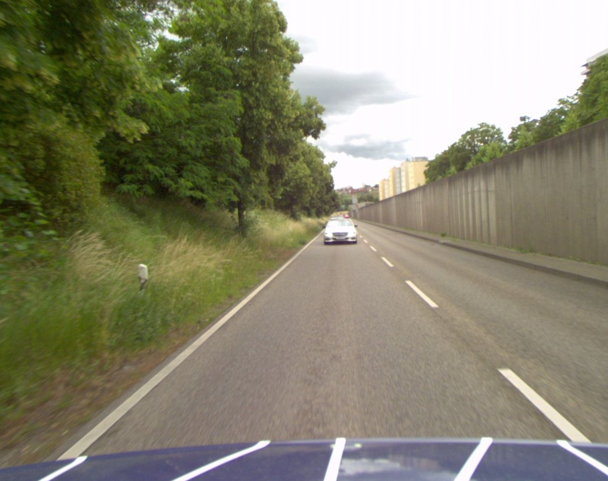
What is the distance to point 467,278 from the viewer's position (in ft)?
34.7

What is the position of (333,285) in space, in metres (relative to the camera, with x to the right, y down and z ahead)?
(0.78, 1.10, 10.68)

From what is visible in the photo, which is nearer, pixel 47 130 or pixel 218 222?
pixel 47 130

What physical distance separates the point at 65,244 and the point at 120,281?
1.31 metres

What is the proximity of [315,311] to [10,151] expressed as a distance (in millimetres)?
5354

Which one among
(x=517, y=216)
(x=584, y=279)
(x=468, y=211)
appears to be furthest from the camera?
(x=468, y=211)

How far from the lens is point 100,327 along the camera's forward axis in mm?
5496

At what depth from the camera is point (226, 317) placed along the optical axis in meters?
7.86

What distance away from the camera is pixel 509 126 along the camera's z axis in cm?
7495

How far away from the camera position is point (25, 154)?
24.9 feet

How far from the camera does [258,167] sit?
17.8m

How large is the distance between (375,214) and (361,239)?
151 feet

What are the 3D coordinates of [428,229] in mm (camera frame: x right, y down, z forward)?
(8754, -768, 29211)

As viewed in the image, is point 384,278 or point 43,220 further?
point 384,278

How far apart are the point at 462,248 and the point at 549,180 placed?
239 inches

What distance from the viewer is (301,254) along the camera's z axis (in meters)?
19.8

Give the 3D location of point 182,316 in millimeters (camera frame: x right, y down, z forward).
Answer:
(-1905, 1199, 7173)

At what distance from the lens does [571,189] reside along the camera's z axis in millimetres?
10446

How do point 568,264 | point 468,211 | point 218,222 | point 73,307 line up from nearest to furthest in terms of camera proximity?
1. point 73,307
2. point 568,264
3. point 468,211
4. point 218,222

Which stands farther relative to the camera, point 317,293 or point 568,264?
point 568,264

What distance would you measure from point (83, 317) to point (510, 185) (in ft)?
44.5

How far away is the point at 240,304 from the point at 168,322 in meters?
2.18

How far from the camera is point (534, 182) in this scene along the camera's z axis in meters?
12.4
